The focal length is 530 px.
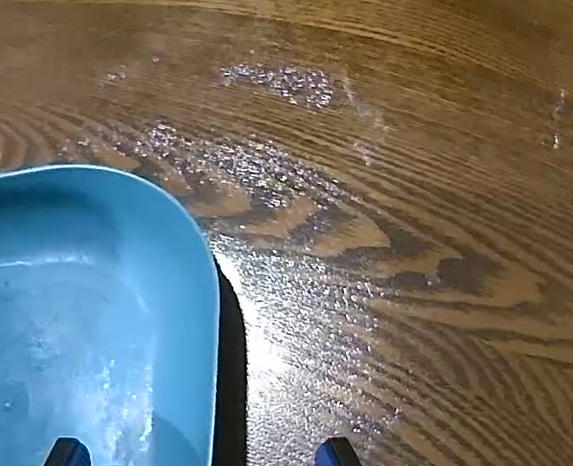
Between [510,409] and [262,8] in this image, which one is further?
[262,8]

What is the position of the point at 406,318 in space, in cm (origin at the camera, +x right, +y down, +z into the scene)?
(3.4, 2.3, 14.4)

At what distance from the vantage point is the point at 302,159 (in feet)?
0.551

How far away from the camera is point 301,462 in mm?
128

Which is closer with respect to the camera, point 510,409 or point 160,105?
point 510,409

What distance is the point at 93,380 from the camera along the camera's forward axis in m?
0.136

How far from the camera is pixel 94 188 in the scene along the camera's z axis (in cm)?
14.6

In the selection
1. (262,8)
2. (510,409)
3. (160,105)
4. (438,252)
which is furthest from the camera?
(262,8)

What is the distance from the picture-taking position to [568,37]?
192 mm

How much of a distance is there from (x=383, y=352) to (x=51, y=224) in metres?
0.103

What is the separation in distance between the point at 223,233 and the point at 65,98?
8.8cm

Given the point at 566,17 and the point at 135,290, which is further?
the point at 566,17

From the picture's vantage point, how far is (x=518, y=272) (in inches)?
5.84

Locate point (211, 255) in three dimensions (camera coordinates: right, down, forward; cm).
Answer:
(-1.9, 0.6, 13.3)

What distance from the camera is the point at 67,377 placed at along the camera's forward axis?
0.137 m

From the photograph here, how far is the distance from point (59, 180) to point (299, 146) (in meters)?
0.075

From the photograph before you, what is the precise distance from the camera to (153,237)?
144 mm

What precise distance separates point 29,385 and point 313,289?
0.086 metres

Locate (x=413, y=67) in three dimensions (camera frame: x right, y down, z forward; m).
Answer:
(0.047, -0.060, 0.184)

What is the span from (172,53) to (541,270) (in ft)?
0.488

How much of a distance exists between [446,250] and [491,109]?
59mm

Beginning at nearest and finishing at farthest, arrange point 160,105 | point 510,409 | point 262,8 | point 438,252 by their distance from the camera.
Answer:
1. point 510,409
2. point 438,252
3. point 160,105
4. point 262,8

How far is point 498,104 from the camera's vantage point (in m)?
0.176
